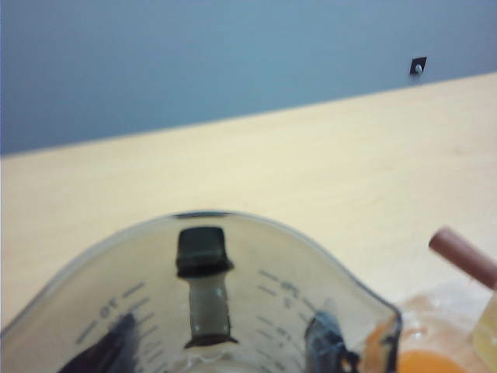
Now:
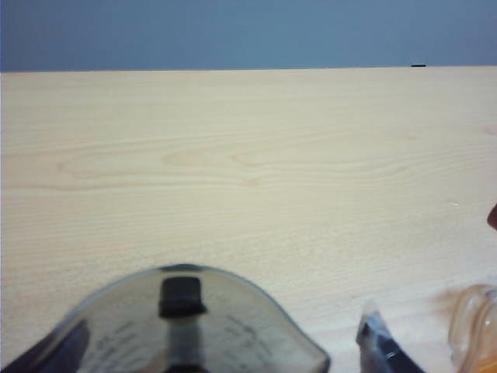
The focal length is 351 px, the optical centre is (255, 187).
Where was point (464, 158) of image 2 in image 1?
[432, 182]
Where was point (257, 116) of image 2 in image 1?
[261, 163]
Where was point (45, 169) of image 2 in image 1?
[110, 233]
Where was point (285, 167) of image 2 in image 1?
[286, 208]
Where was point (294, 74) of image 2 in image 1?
[291, 115]
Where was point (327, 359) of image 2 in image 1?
moved
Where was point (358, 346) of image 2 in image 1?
on the gripper
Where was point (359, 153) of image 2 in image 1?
[344, 188]
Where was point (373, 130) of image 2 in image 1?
[356, 164]
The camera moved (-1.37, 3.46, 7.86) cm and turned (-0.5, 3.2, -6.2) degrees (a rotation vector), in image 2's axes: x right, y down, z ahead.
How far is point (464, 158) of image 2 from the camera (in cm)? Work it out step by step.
Same point in image 1: (432, 182)
Lens distortion: small
Corrected for the turn = (432, 182) rotated by (0.5, -3.2, 6.2) degrees = (408, 197)
Parallax in x = 408 - 464 = -56 px
Pixels from centre = 408 - 255 = 153 px
Depth = (focal length × move right - pixels from centre × move ahead) / parallax = (351 × (-1.37) - 153 × 7.86) / (-56) = (-480.87 - 1202.58) / (-56) = -1683.45 / (-56) = 30.1 cm
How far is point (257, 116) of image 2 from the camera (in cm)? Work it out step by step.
Same point in image 1: (261, 163)
Lens distortion: small
Corrected for the turn = (261, 163) rotated by (0.5, -3.2, 6.2) degrees = (244, 160)
Parallax in y = 160 - 116 = 44 px
Pixels from centre = 160 - 187 = -27 px
Depth = (focal length × move down - pixels from centre × move ahead) / parallax = (351 × 3.46 - (-27) × 7.86) / 44 = (1214.46 - (-212.22)) / 44 = 1426.68 / 44 = 32.4 cm
